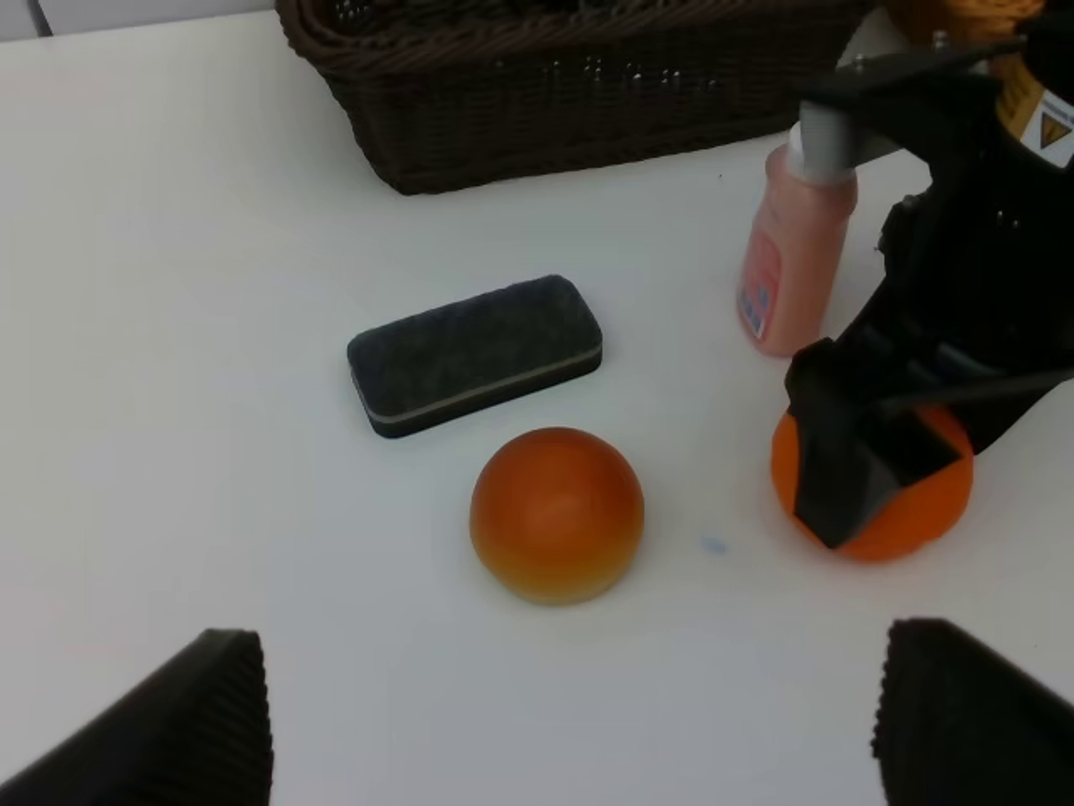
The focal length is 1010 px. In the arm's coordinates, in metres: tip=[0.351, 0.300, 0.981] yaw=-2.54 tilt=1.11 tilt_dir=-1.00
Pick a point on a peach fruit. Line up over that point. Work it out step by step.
Peach fruit: at (556, 512)
Where the gripper would land: below the image
Error right in the image ≈ 0.015 m
Error up in the image ≈ 0.158 m
Image right, in the arm's axes = (cos(yaw), sin(yaw)) = (cos(-2.54), sin(-2.54)) = (-0.824, -0.566)
Image up, in the arm's axes = (-sin(yaw), cos(yaw)) = (0.566, -0.824)
Move = error right × image right + error up × image up = 0.015 × (-0.824, -0.566) + 0.158 × (0.566, -0.824) = (0.077, -0.139) m
New position = tip + move = (0.351, 0.300) + (0.077, -0.139) = (0.428, 0.161) m
Distance to move = √(0.077² + (-0.139)²) = 0.159 m
Lined up already (within 0.02 m)? 0.159 ≥ 0.02, so no
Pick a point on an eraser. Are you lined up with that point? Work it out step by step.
Eraser: at (475, 353)
Where the gripper would land: below the image
Error right in the image ≈ -0.019 m
Error up in the image ≈ 0.259 m
Image right, in the arm's axes = (cos(yaw), sin(yaw)) = (cos(-2.54), sin(-2.54)) = (-0.824, -0.566)
Image up, in the arm's axes = (-sin(yaw), cos(yaw)) = (0.566, -0.824)
Move = error right × image right + error up × image up = -0.019 × (-0.824, -0.566) + 0.259 × (0.566, -0.824) = (0.162, -0.203) m
New position = tip + move = (0.351, 0.300) + (0.162, -0.203) = (0.513, 0.097) m
Distance to move = √(0.162² + (-0.203)²) = 0.260 m
Lined up (within 0.02 m)? 0.260 ≥ 0.02, so no
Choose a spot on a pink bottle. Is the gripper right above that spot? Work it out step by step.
Pink bottle: at (794, 252)
Where the gripper would land: below the image
Error right in the image ≈ 0.113 m
Error up in the image ≈ 0.267 m
Image right, in the arm's axes = (cos(yaw), sin(yaw)) = (cos(-2.54), sin(-2.54)) = (-0.824, -0.566)
Image up, in the arm's axes = (-sin(yaw), cos(yaw)) = (0.566, -0.824)
Move = error right × image right + error up × image up = 0.113 × (-0.824, -0.566) + 0.267 × (0.566, -0.824) = (0.058, -0.284) m
New position = tip + move = (0.351, 0.300) + (0.058, -0.284) = (0.409, 0.016) m
Distance to move = √(0.058² + (-0.284)²) = 0.290 m
Lined up (within 0.02 m)? 0.290 ≥ 0.02, so no
